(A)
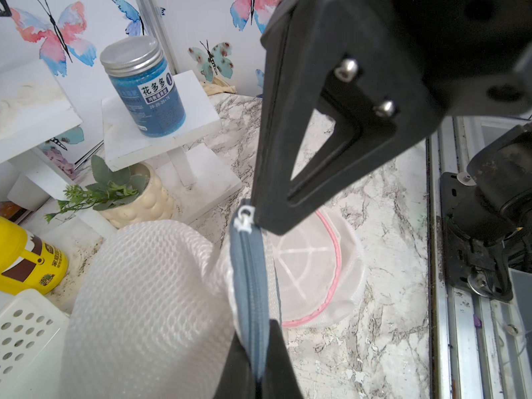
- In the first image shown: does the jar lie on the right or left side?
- left
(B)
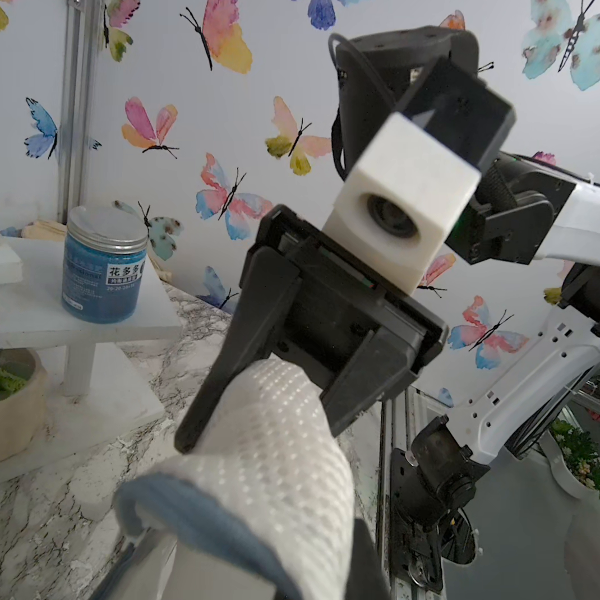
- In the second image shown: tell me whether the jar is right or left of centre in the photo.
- left
